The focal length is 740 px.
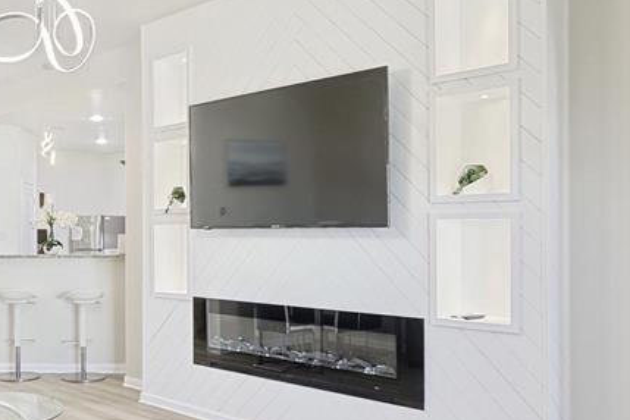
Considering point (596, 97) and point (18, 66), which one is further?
point (18, 66)

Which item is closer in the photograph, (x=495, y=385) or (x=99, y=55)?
(x=495, y=385)

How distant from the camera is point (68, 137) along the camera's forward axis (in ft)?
34.6

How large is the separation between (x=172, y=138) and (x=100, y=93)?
2009 mm

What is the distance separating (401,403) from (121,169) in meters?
9.23

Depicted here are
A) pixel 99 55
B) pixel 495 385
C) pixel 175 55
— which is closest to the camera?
pixel 495 385

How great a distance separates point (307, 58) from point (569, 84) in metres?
1.53

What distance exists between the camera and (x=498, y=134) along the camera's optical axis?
14.4 ft

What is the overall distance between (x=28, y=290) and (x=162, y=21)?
9.86 feet

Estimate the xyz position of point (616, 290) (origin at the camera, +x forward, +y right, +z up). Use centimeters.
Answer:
(404, 142, -40)

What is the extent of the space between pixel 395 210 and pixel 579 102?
1.06m

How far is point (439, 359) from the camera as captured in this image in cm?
426

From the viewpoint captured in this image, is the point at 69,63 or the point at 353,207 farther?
the point at 69,63

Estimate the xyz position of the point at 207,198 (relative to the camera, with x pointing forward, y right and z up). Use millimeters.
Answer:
(5297, -786, 79)

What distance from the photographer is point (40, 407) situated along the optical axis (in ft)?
10.9

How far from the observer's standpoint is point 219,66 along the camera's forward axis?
17.7 ft

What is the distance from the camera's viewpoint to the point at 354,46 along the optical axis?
4.67 m

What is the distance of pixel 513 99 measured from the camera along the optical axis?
408 centimetres

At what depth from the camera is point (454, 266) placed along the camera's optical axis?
441 centimetres

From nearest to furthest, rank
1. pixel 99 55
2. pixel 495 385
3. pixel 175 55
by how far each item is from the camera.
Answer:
pixel 495 385 → pixel 175 55 → pixel 99 55

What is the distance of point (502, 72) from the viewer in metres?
4.10

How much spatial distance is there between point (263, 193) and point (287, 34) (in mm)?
1057

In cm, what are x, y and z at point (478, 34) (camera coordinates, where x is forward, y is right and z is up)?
(443, 85, 97)
